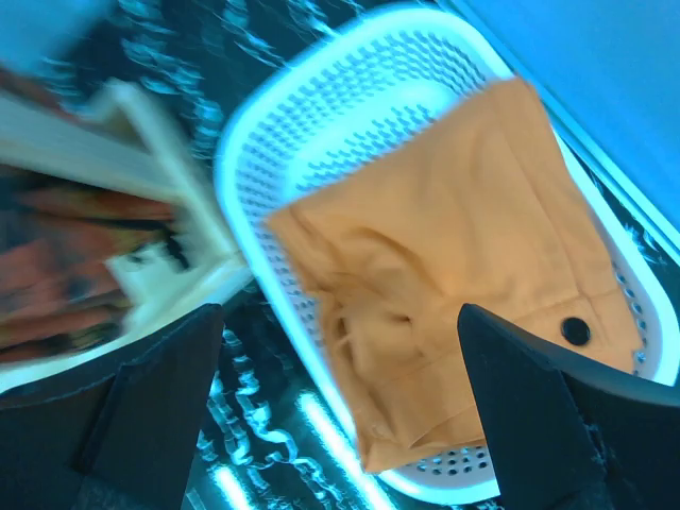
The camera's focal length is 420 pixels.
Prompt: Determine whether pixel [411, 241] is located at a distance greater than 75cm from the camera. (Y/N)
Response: N

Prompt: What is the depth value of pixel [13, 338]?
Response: 25.8cm

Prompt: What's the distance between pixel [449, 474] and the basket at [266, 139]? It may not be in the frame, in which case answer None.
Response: 31.3cm

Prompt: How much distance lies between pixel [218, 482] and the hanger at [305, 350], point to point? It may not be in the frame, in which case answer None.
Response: None

